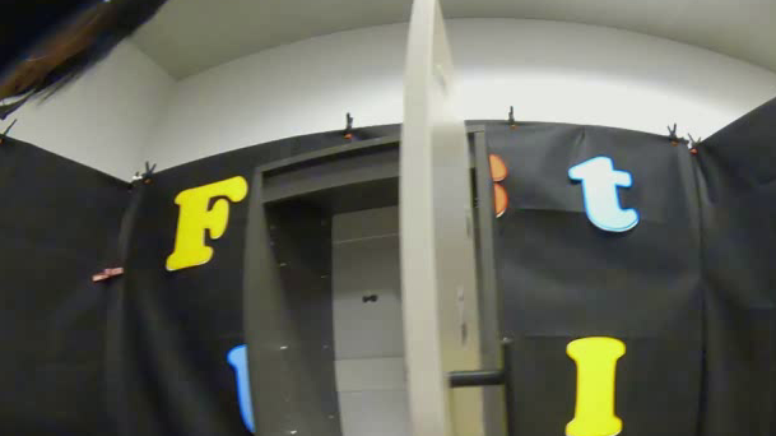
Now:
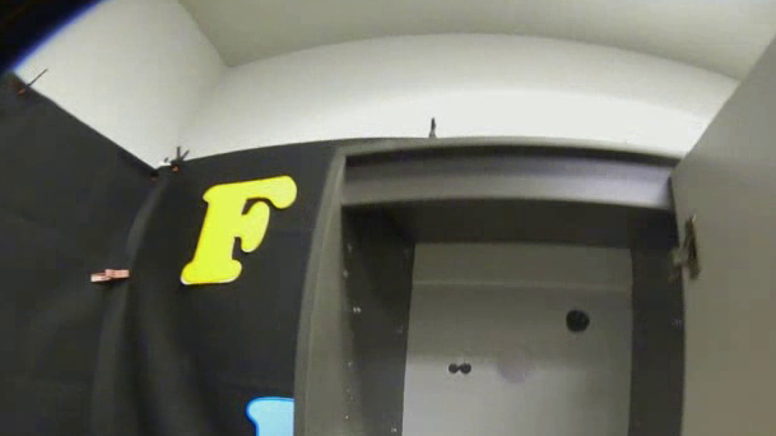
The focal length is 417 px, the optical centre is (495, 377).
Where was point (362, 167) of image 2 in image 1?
[274, 177]
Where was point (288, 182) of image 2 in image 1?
[240, 181]
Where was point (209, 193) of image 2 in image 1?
[179, 197]
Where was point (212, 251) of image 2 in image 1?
[187, 242]
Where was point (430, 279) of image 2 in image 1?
[346, 239]
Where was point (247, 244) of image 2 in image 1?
[215, 232]
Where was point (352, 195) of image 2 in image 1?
[270, 196]
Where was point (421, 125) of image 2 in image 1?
[342, 119]
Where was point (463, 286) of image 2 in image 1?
[368, 242]
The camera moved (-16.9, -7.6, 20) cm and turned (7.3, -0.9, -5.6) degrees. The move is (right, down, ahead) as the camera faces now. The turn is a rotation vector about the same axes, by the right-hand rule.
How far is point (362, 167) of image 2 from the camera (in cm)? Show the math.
Match in image 1: (274, 177)
Lens distortion: too large to triangulate
Depth: about 38.5 cm
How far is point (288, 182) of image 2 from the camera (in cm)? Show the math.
Match in image 1: (240, 181)
Lens distortion: too large to triangulate
Depth: about 75.5 cm
